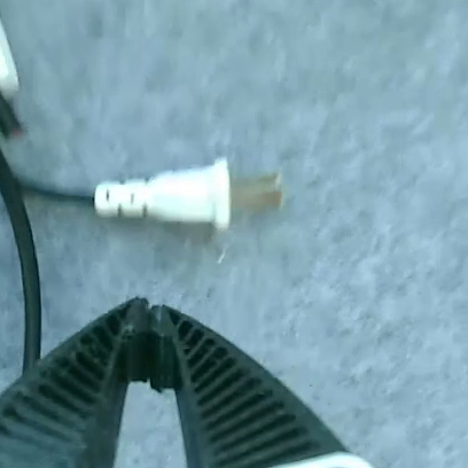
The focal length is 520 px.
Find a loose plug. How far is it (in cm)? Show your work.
Location: (181, 195)
Edges: (106, 217), (280, 182)
Span in the image = sqrt((280 - 106)**2 + (217 - 182)**2) = 177 px
Real span ~ 5.5 cm
Depth = focal length * real span / span in the image = 520 * 5.5 / 177 = 16.2 cm
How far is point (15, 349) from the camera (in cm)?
16.2
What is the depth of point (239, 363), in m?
0.104
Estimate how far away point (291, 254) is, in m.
0.169
